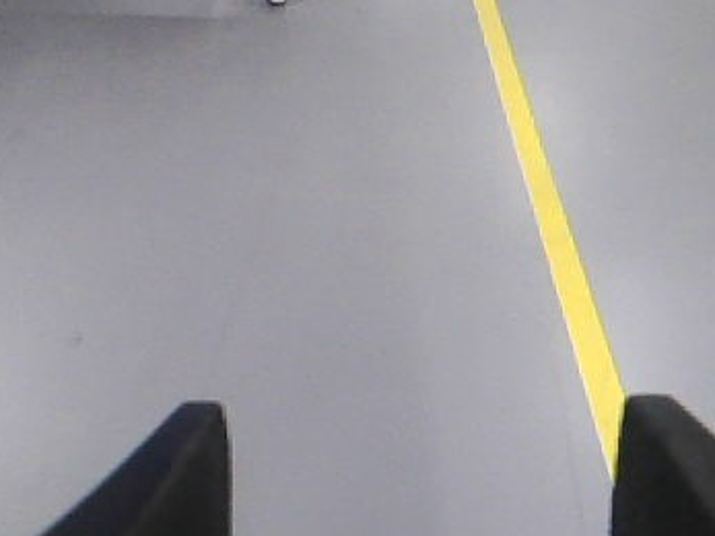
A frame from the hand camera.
Answer this for the image: the spot at x=17, y=359 closer to the camera than the spot at x=172, y=151? Return a boolean.
Answer: true
The spot at x=555, y=390 is how far from the camera in m?
Answer: around 1.47 m
Kindly provide the distance between the spot at x=172, y=151 and the spot at x=209, y=279. [m]
Answer: around 0.39 m
What's the depth to the spot at x=77, y=287 in m?
Answer: around 1.65 m
how far is the spot at x=17, y=359 from the spot at x=213, y=233 in real life
[m]
Answer: around 0.38 m
What depth does the camera see the spot at x=213, y=233 at in m?
Answer: around 1.75 m
